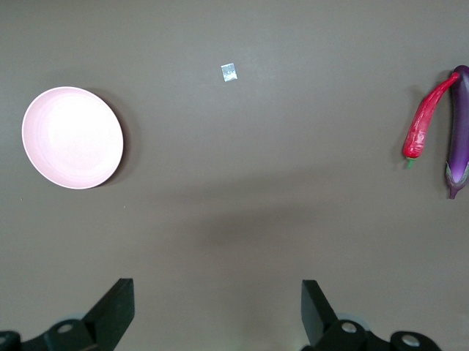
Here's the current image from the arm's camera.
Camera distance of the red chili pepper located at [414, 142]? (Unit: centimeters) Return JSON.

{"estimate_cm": 53.5}

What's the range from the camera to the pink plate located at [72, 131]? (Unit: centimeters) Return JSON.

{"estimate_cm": 55.9}

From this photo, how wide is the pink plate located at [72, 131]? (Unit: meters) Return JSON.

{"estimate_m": 0.196}

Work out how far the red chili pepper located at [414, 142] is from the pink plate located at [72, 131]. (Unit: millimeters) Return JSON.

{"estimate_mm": 664}

